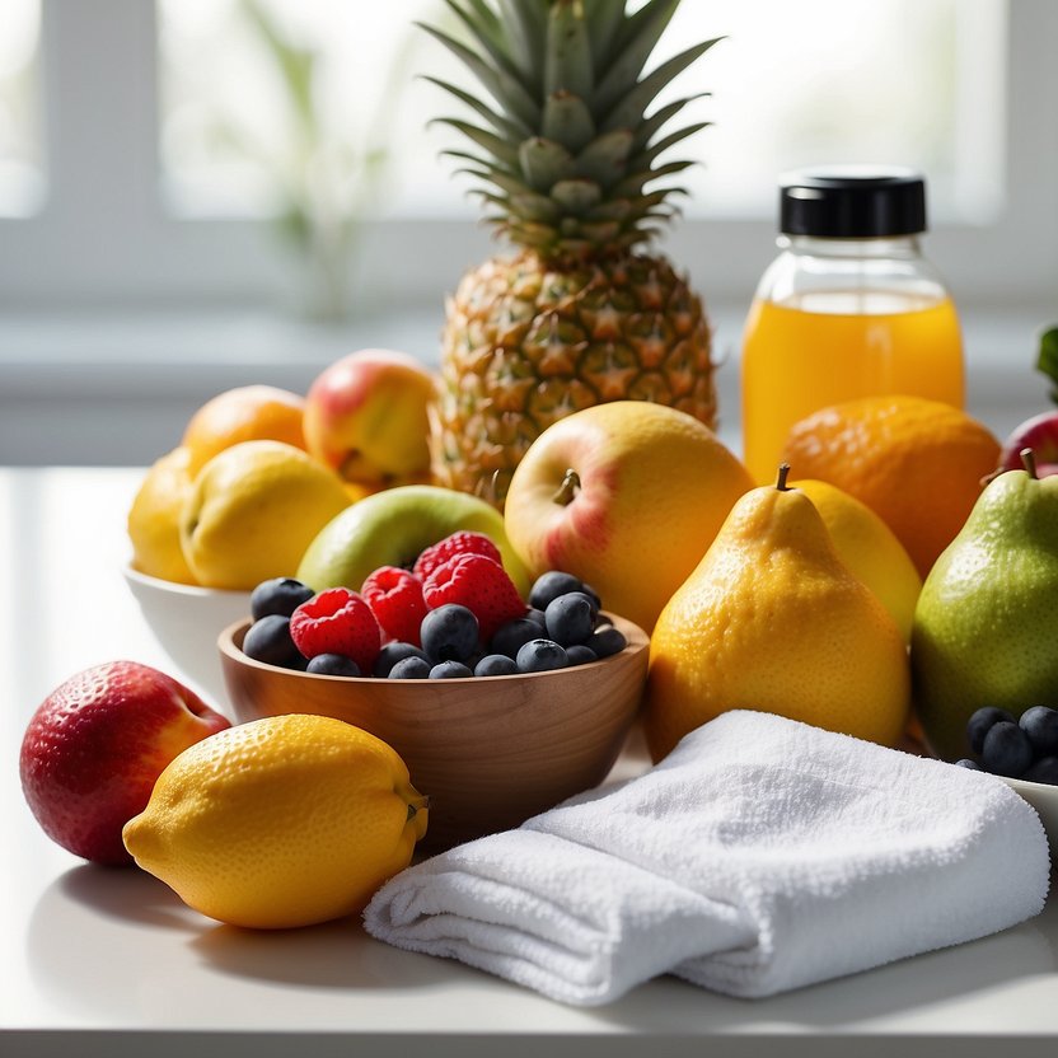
The depth gap between the terry cloth towel seen at 730,869 and the farther surface at 954,613 is 0.133 metres.
Relative to the camera, the glass bottle sits at a depth of 1.110 metres.
The z-distance from the camera to the wooden bowl seen at 469,726 is 0.803 metres.
The depth gap between the surface at 839,876 and the farther surface at 630,585 is 0.196 metres.
Measured point to point, the terry cloth towel seen at 730,869 and the wooden bowl seen at 469,726 are 0.113 metres apart.
From the lens, the surface at 842,660 is about 0.849 metres away.
The surface at 839,876 and the glass bottle seen at 846,305 sit about 0.423 metres from each other.
